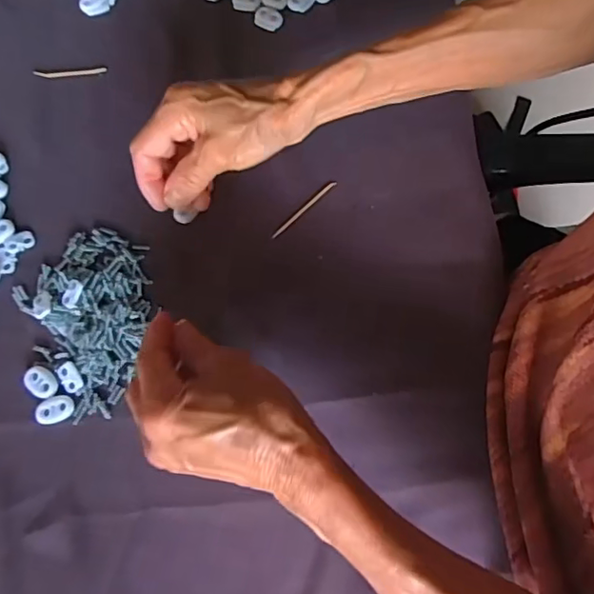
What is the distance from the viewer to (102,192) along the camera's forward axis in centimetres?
40.8

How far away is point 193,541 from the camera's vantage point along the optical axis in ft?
1.157

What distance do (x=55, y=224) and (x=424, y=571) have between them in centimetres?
31.5

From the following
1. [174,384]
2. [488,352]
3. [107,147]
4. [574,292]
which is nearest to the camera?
[174,384]

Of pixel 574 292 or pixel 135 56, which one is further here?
pixel 135 56

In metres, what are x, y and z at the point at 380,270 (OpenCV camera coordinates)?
(0.058, -0.019, 0.390)

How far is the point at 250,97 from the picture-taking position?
32.6cm

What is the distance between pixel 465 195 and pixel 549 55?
105mm

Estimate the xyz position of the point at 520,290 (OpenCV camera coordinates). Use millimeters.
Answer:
(146, -4, 365)

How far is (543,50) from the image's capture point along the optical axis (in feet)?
1.076

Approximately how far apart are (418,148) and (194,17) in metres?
0.210

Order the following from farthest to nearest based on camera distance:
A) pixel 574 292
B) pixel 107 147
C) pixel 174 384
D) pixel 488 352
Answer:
pixel 107 147 > pixel 488 352 > pixel 574 292 > pixel 174 384

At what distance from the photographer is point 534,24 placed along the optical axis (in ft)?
1.033

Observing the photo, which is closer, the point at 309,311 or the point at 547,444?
the point at 547,444

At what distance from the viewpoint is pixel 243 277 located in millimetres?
384

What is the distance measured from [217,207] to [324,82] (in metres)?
0.115

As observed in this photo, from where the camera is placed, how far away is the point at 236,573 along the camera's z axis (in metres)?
0.349

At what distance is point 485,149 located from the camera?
1.425 feet

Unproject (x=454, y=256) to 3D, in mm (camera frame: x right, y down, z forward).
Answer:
(110, -29, 389)

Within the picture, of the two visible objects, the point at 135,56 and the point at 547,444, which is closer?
the point at 547,444

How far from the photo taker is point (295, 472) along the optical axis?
279 mm

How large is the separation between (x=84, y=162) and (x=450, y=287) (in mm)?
279

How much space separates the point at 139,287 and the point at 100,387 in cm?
6.8
